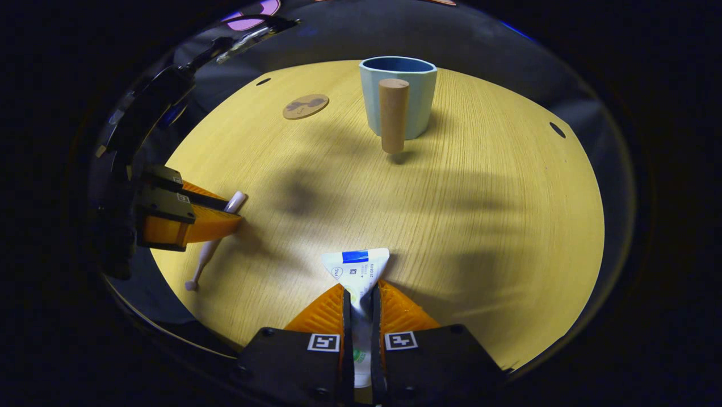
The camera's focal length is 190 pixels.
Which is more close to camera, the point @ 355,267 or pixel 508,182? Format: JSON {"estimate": "point @ 355,267"}
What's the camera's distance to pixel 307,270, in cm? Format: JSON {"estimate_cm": 16.2}
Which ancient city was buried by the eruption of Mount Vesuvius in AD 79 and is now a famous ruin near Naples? Pompeii
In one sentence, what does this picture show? It shows two black and orange grippers handling small objects over a wooden table that also has a cup and a round brown disc on it.
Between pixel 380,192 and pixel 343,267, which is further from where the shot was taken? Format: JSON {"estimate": "pixel 380,192"}
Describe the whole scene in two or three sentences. A wide, dark-edged view looks over a light wood-grain tabletop, with a pale blue cup with a wooden handle near the back and a round brown disc beside it. In the foreground, black and orange gripper fingers hold a white packet or tube with a blue mark. On the left, another black and orange gripper is at a thin, pinkish, stick-like object.
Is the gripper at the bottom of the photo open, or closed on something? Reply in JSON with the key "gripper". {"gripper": "closed on something"}
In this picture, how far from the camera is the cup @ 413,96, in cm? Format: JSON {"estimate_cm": 14.6}
